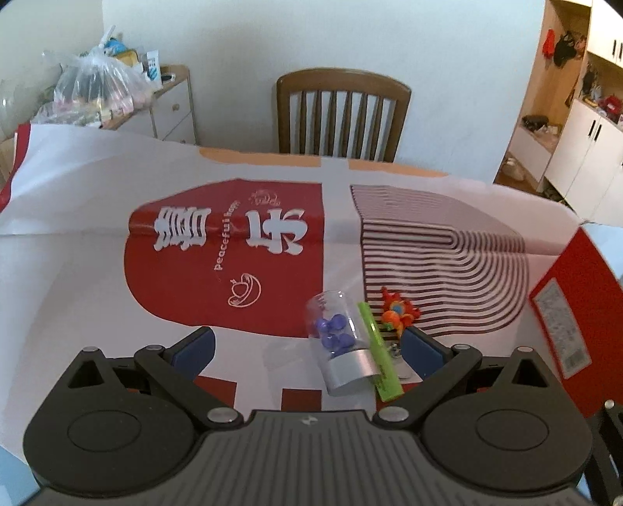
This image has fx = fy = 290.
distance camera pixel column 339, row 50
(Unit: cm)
Close to 77.3 cm.
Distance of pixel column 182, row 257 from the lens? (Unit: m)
0.267 m, roughly.
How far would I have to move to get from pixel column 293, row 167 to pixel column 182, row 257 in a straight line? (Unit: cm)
Close to 20.2 cm.
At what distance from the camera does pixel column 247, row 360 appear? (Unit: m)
About 0.203 m.
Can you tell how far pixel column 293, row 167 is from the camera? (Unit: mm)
388 mm from the camera.
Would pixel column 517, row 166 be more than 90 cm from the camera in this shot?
yes
